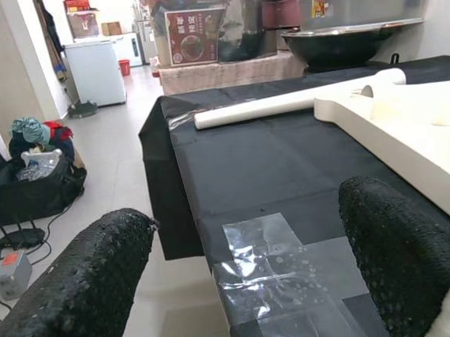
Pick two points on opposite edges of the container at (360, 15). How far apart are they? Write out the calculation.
Physical span ≈ 36.5 cm
Opposite edges: (301, 15), (421, 15)
Span in pixels = 421 - 301 = 120 px
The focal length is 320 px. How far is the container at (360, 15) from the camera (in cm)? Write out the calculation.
Distance = focal length · physical span / span in pixels = 320 · 36.5 / 120 = 97.3 cm
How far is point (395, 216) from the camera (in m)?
0.076
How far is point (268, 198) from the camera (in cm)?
32.0
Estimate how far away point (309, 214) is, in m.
0.290
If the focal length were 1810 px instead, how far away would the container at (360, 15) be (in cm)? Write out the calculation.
Distance = focal length · physical span / span in pixels = 1810 · 36.5 / 120 = 550.5 cm
